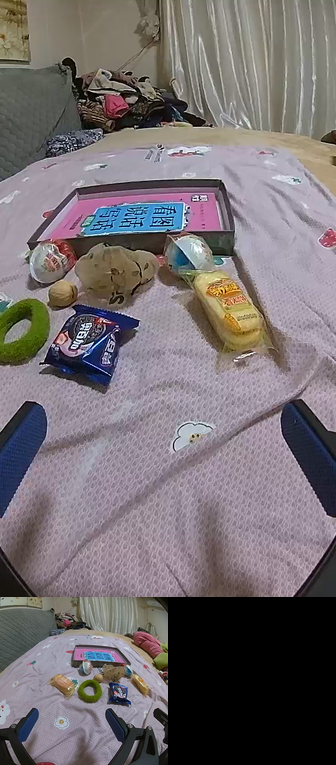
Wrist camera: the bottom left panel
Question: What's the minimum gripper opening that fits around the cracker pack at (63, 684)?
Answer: Roughly 0.048 m

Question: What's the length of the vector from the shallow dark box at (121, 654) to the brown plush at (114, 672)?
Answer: Roughly 0.281 m

